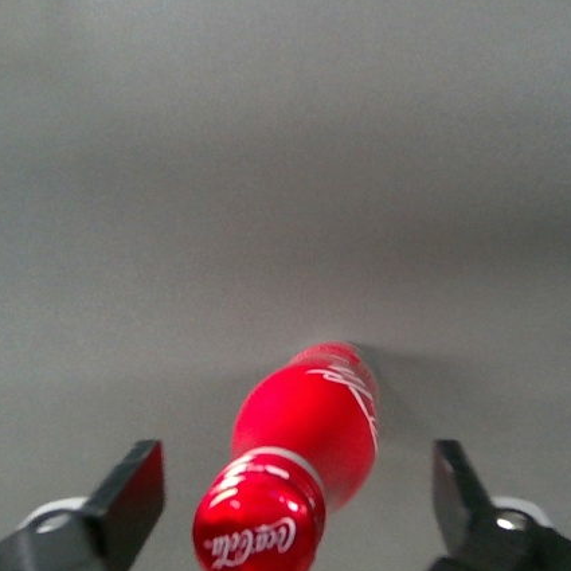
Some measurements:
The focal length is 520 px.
By how much, and which way, is the coke bottle at (302, 441) off to the side of the gripper? Reply in plain English. The side-to-side move that centers the gripper on the coke bottle at (302, 441) is 4 mm right.
As viewed from the wrist camera, by how much is the coke bottle at (302, 441) above or below the gripper's line? Reply in plain English. To bring the jaws onto the coke bottle at (302, 441) vertically in the wrist view, the gripper should travel 12 mm up.
